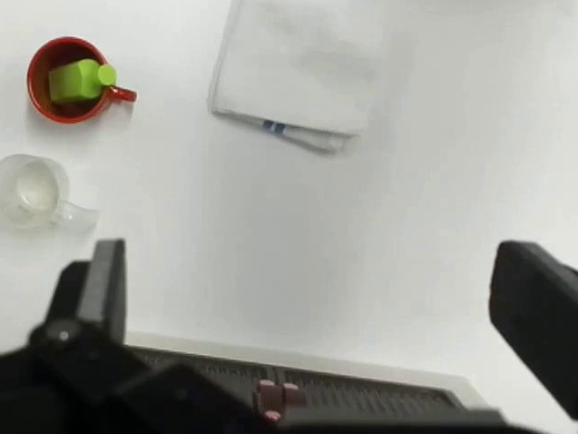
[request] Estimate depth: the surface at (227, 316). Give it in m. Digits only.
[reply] 0.824
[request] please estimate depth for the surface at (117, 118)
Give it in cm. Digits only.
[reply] 78.7
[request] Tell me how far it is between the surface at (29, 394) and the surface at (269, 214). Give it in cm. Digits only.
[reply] 70.9
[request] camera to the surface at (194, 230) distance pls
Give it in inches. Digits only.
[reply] 31.9
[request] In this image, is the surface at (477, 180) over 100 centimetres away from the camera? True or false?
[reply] false
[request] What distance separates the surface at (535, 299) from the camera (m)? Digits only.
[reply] 0.154
